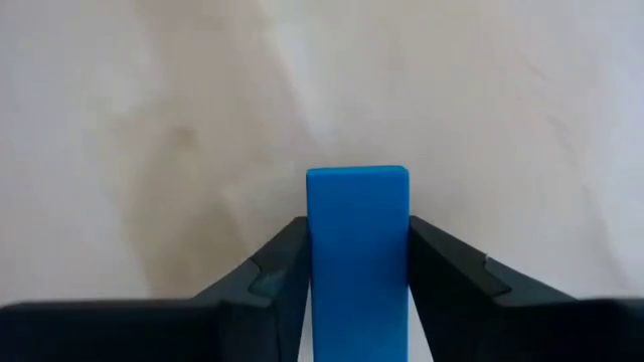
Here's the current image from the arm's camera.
How do pixel (154, 250) and the blue block seen at (357, 202) compare, which is closer to the camera?
A: the blue block seen at (357, 202)
B: pixel (154, 250)
=> A
Can you tell how far pixel (359, 92) is from the camera?
A: 7.5 centimetres
B: 28.6 centimetres
C: 3.8 centimetres
D: 14.6 centimetres
=> D
How much distance separates the camera from pixel (628, 88)?
A: 13.9 centimetres
B: 22.7 centimetres
C: 37.1 centimetres
D: 8.6 centimetres
=> A
What's the range from the camera to pixel (457, 213)?
A: 26.1 centimetres
B: 47.2 centimetres
C: 8.0 centimetres
D: 14.5 centimetres
=> D
Could you estimate how far pixel (604, 68) is from the camera?
A: 28.0 centimetres
B: 14.0 centimetres
=> B
